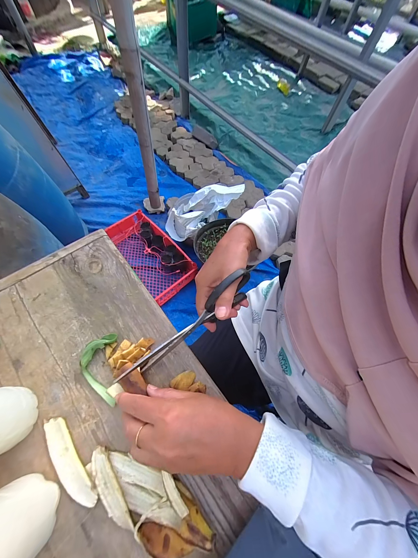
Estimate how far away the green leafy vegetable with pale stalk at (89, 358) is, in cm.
26.1
